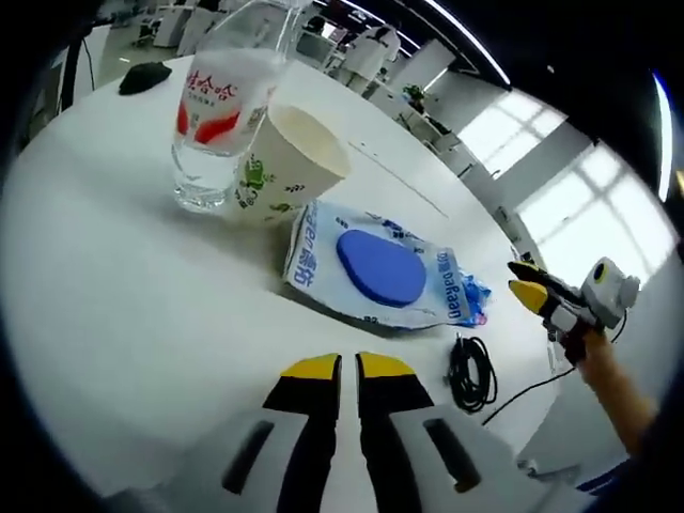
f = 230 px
Point [299, 410] or point [381, 170], farther from camera?
Answer: point [381, 170]
Is point [439, 337] in excess of 0.3 metres from the lens? Reply YES or NO.
Answer: NO
How far does point [397, 183] lie from the point of view of this shot?
Answer: 0.416 metres
In this picture, how far from the camera is point [540, 247]?
Answer: 1.900 metres
From this vantage point, how far off is point [264, 227]?
Answer: 0.172 metres
What's the z-distance of point [286, 253] from the camera?
Answer: 0.180 metres
how far away is point [540, 247] from point [439, 337]
Answer: 2.674 metres
